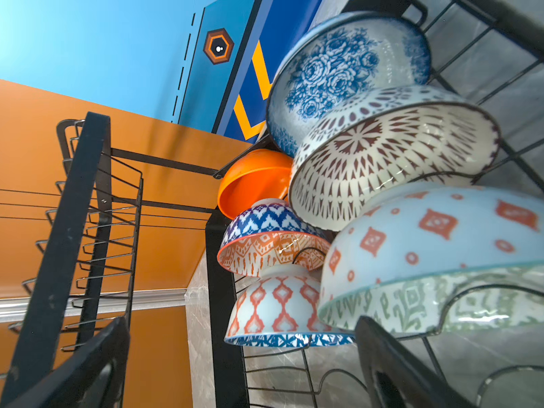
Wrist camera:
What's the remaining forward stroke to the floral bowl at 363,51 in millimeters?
163 mm forward.
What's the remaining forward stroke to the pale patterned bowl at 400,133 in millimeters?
104 mm forward.
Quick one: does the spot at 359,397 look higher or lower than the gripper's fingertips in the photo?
In the photo, the spot at 359,397 appears lower than the gripper's fingertips.
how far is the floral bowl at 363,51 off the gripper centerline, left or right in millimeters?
From here, 107 mm to the right.
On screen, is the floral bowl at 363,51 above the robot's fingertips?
Yes.
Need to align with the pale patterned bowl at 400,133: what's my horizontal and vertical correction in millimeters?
Correction is 117 mm to the right and 52 mm up.
